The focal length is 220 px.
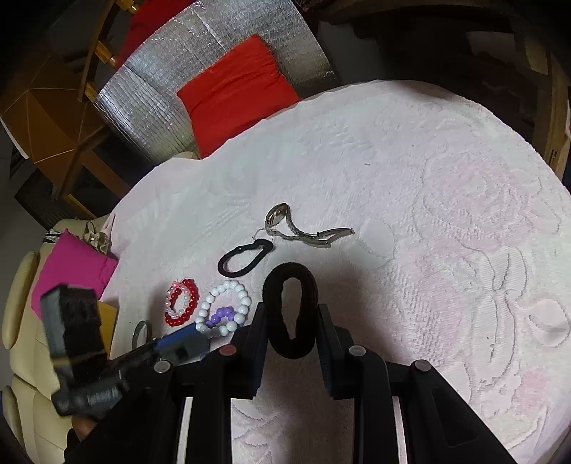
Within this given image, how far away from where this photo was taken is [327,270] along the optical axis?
0.18m

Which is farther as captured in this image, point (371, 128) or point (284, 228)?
point (371, 128)

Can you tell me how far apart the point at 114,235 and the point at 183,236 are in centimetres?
54.7

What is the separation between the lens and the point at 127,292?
0.37m

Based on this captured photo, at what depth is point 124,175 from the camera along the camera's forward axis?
2.641 ft

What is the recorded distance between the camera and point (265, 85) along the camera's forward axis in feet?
1.86

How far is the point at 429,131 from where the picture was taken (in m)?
0.20

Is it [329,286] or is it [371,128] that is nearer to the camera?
[329,286]

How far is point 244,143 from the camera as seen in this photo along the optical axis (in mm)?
447

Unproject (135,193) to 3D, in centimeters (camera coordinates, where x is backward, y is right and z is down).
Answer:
(-61.8, -54.3, -20.3)

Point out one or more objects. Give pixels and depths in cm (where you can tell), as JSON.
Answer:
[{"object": "hair tie", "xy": [242, 259]}, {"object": "thick black scrunchie", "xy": [291, 311], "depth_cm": 17.5}, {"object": "red cushion", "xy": [235, 89], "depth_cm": 58.4}]

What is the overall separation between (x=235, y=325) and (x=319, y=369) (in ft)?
0.28

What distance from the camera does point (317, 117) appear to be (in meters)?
0.35

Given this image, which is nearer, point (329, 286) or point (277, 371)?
point (277, 371)

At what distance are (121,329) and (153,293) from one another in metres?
0.14

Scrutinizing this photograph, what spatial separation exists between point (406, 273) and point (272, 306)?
10.2 cm

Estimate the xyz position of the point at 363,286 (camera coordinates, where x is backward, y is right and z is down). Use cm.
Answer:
(-15.8, 5.6, 2.6)

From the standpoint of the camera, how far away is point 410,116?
0.23 metres
